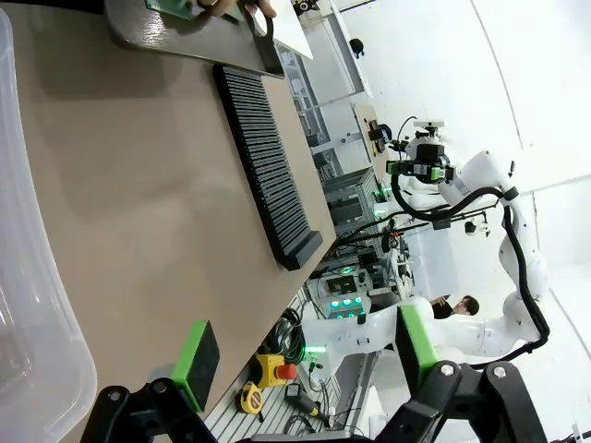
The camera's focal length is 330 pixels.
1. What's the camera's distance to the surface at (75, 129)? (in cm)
32.0
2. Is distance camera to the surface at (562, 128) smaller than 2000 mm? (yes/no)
no
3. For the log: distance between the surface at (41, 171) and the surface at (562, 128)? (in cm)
449.8
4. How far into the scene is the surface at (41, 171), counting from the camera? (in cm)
27.3
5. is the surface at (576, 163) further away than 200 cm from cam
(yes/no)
yes
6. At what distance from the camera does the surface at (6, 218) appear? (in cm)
18.6
